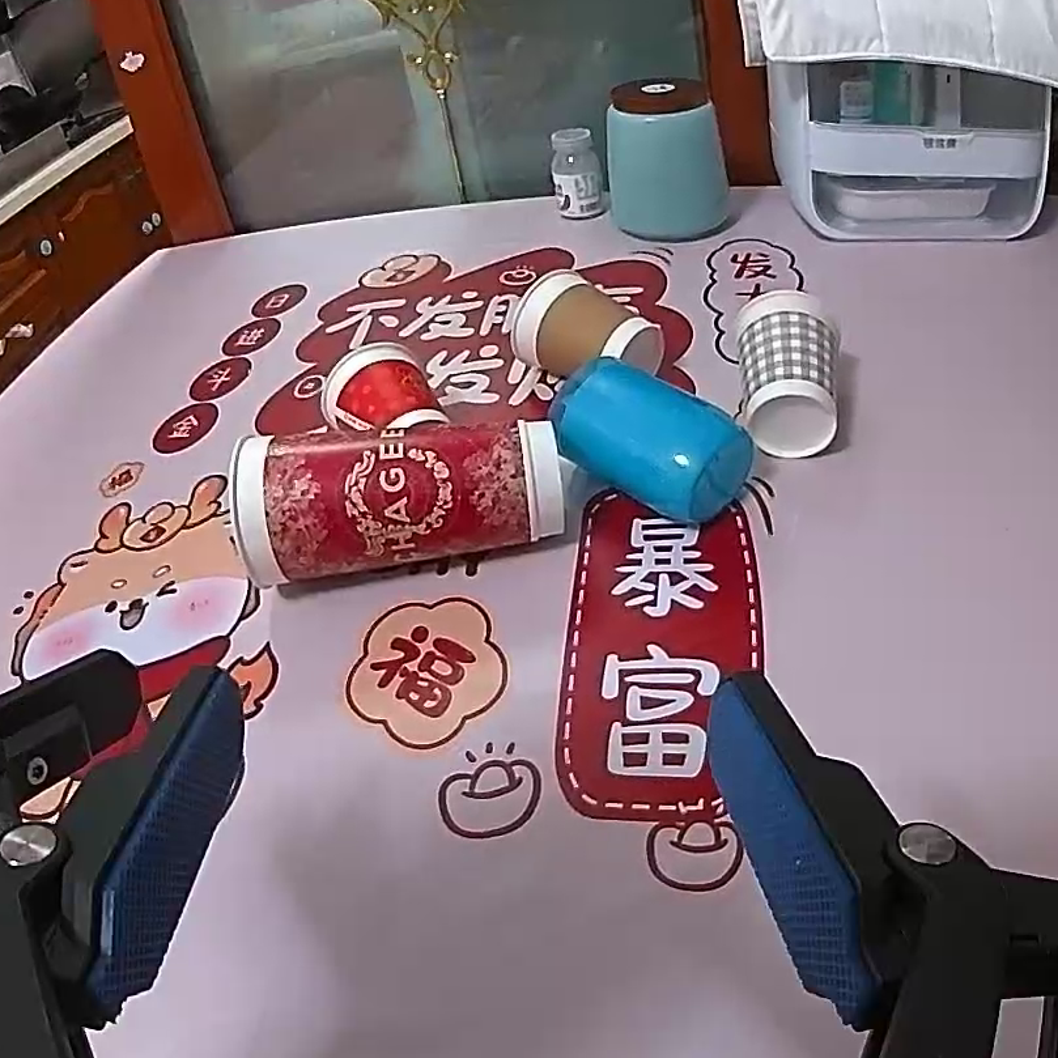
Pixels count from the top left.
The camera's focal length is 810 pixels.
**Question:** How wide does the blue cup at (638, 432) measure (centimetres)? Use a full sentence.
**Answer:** The width of the blue cup at (638, 432) is 6.6 cm.

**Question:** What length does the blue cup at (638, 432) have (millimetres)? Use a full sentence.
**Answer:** At full length, the blue cup at (638, 432) measures close to 116 mm.

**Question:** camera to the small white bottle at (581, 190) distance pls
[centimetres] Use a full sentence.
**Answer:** The distance from the camera to the small white bottle at (581, 190) is 76.8 cm.

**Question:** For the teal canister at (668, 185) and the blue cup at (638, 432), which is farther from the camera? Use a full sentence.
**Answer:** As for the teal canister at (668, 185) and the blue cup at (638, 432), the farther away is the teal canister.

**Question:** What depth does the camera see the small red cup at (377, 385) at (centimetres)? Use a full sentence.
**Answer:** The range from the camera to the small red cup at (377, 385) is 49.7 cm.

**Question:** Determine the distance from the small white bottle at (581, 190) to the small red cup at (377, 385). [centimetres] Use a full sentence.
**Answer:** The real-world distance between the small white bottle at (581, 190) and the small red cup at (377, 385) is approximately 39.5 cm.

